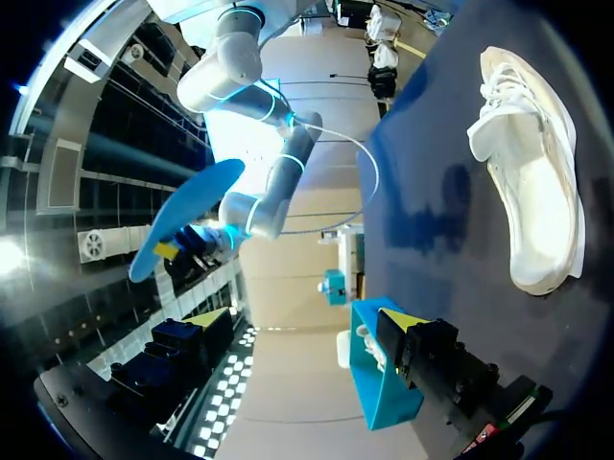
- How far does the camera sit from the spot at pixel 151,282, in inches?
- I'd estimate 139in.
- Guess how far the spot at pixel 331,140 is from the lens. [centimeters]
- Around 202cm.
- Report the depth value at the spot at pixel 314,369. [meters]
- About 2.06m.
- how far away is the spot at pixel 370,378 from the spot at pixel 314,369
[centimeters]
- Looks like 184cm.
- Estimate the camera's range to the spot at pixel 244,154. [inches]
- 63in.
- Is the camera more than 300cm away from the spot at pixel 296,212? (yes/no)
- no
